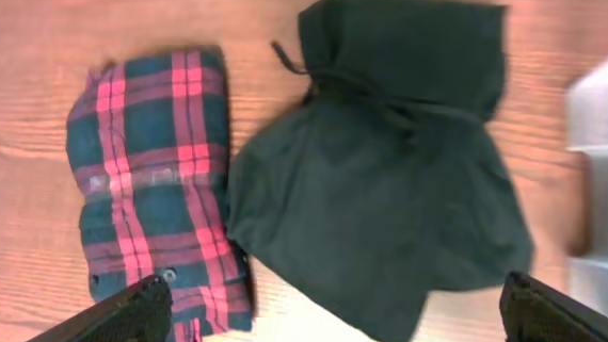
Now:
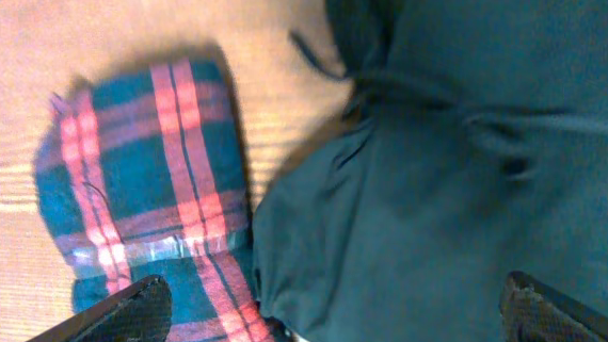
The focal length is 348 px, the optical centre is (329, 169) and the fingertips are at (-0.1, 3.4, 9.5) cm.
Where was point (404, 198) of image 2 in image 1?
[335, 153]
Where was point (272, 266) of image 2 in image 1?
[239, 199]
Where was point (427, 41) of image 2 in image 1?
[359, 52]
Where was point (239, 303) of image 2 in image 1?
[212, 223]
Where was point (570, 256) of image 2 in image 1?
[441, 199]
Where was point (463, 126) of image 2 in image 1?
[377, 107]
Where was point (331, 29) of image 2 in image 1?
[300, 43]
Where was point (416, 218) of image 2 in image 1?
[341, 167]
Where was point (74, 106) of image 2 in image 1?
[110, 73]
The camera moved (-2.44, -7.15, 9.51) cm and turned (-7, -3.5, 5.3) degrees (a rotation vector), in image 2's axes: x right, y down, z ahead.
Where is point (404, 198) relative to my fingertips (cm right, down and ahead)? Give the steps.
Match in image 1: (335, 153)
Lens distortion: small
Without the rotation = (335, 153) rotated by (7, 3.5, -5.3) degrees = (353, 108)
Shift in y = 108 − 198 = -90 px
Pixels from centre = 108 − 169 = -61 px
Depth = (focal length × move down − pixels from centre × move ahead) / shift = (348 × (-7.15) − (-61) × 9.51) / (-90) = (-2488.2 − (-580.11)) / (-90) = -1908.09 / (-90) = 21.2 cm
Right of the camera = (x − centre x) × depth / focal length = (404 − 329) × 21.2 / 348 = 4.6 cm
Down from the camera = (y − centre y) × depth / focal length = (198 − 169) × 21.2 / 348 = 1.8 cm
From the fingertips = (right, down, depth) − fingertips = (4.6, 1.8, 21.2) − (-0.1, 3.4, 9.5) = (4.7, -1.6, 11.7) cm
Would the fingertips close on that exact spot? no
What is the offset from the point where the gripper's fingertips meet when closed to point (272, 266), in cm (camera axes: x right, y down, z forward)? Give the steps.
Match in image 1: (239, 199)
Lens distortion: small
Without the rotation = (239, 199) rotated by (7, 3.5, -5.3) degrees = (263, 163)
Shift in y = 163 − 266 = -103 px
Pixels from centre = 163 − 169 = -6 px
Depth = (focal length × move down − pixels from centre × move ahead) / shift = (348 × (-7.15) − (-6) × 9.51) / (-103) = (-2488.2 − (-57.06)) / (-103) = -2431.14 / (-103) = 23.6 cm
Right of the camera = (x − centre x) × depth / focal length = (272 − 329) × 23.6 / 348 = -3.9 cm
Down from the camera = (y − centre y) × depth / focal length = (266 − 169) × 23.6 / 348 = 6.6 cm
From the fingertips = (right, down, depth) − fingertips = (-3.9, 6.6, 23.6) − (-0.1, 3.4, 9.5) = (-3.8, 3.2, 14.1) cm
Would the fingertips close on that exact spot? no
